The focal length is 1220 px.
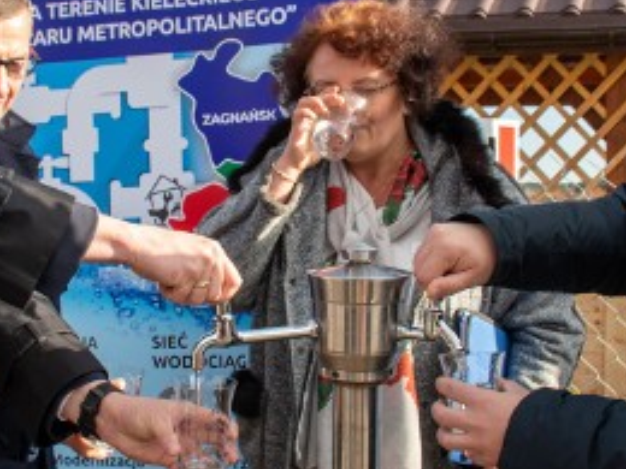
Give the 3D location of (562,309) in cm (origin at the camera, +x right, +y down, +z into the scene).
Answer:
(55, 16, 271)

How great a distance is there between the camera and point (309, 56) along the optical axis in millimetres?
2907

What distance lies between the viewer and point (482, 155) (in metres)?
2.77

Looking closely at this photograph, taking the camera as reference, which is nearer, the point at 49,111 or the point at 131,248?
the point at 131,248

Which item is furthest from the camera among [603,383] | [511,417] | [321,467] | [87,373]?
[603,383]

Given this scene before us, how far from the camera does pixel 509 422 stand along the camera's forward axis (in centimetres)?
157

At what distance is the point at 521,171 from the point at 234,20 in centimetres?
389

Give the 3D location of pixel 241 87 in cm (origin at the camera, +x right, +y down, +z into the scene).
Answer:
(-20, -41, 340)

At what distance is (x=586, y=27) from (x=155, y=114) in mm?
4840

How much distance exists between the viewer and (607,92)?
7664 mm

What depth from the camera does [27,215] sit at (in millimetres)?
1608

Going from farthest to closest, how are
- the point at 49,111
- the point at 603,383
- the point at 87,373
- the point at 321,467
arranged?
1. the point at 603,383
2. the point at 49,111
3. the point at 321,467
4. the point at 87,373

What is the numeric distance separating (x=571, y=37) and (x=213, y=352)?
531 centimetres

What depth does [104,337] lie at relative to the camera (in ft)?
11.7

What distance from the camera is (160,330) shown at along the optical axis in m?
3.53

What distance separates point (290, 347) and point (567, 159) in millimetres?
4514

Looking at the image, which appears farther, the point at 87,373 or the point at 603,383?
the point at 603,383

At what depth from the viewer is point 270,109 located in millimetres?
3365

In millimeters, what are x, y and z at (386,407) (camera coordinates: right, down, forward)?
(151, 358, 2557)

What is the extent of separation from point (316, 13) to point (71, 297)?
1204mm

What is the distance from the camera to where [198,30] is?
342 centimetres

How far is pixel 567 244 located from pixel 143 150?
1802mm

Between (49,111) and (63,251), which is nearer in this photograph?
(63,251)
